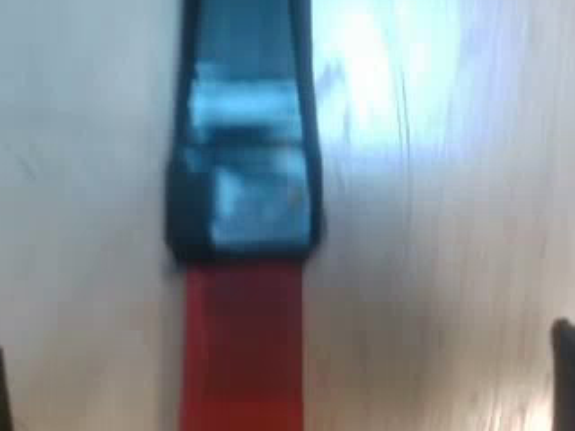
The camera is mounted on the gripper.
Query: Depth of the spot at pixel (216, 257) from the viewer?
Result: 178 mm
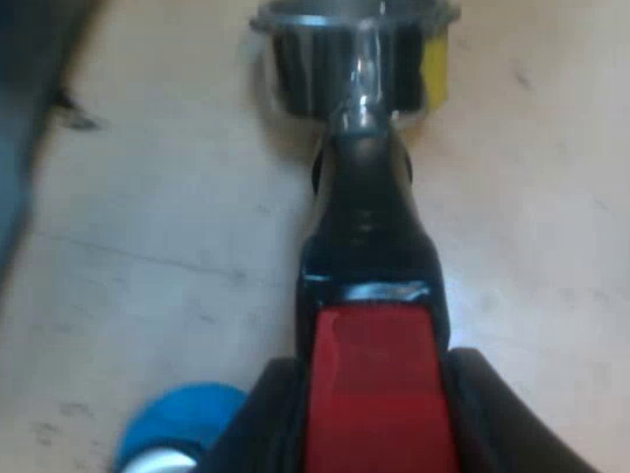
Query: Depth of the spot at pixel (506, 0) from the viewer?
Result: 265 mm
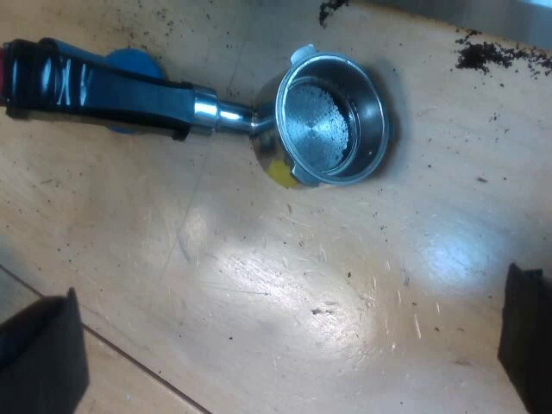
Query: Depth of the spot at pixel (426, 18) from the viewer?
Result: 262 mm
